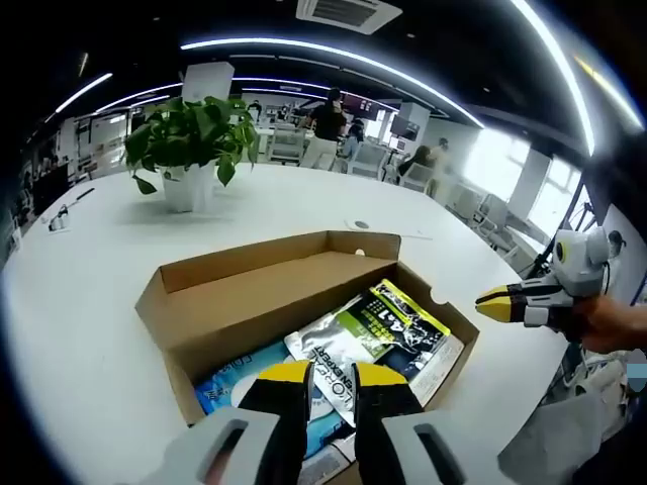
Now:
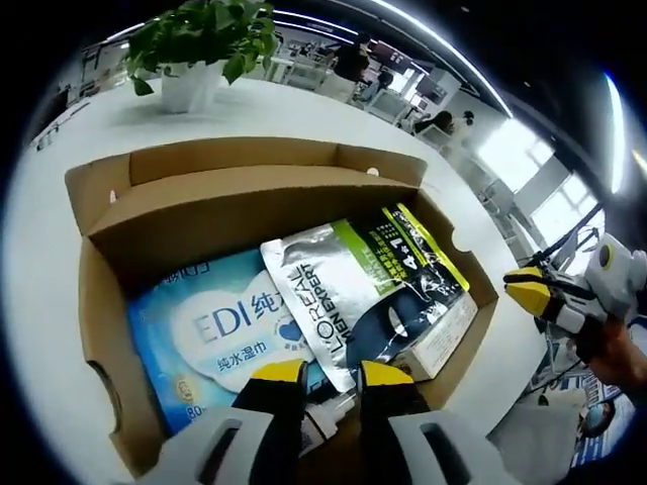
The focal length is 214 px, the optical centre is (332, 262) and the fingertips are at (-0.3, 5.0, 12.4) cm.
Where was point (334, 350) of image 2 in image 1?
[346, 401]
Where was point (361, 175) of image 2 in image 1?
[350, 259]
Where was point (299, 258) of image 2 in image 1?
[313, 343]
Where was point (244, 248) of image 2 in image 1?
[273, 341]
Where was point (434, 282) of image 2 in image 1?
[418, 336]
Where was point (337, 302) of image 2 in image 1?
[343, 369]
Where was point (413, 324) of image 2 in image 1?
[404, 373]
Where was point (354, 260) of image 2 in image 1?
[352, 336]
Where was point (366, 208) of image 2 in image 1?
[357, 292]
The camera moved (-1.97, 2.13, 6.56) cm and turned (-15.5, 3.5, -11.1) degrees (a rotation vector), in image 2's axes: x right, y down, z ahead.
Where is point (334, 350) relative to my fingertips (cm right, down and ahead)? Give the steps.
Same point in image 1: (346, 401)
Lens distortion: too large to triangulate
Estimated depth ≈ 13.0 cm
Right of the camera ≈ 0.1 cm
Down from the camera ≈ 5.7 cm
Offset = (right, down, depth) − fingertips = (0.1, 5.7, 13.0) − (-0.3, 5.0, 12.4) = (0.4, 0.7, 0.6) cm
Between the fingers? maybe
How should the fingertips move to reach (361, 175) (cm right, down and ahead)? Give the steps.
Same point in image 1: (350, 259)
Lens distortion: too large to triangulate
Estimated depth ≈ 23.5 cm
Right of the camera ≈ 3.4 cm
Down from the camera ≈ -10.3 cm
Offset = (right, down, depth) − fingertips = (3.4, -10.3, 23.5) − (-0.3, 5.0, 12.4) = (3.7, -15.3, 11.1) cm
Between the fingers? no
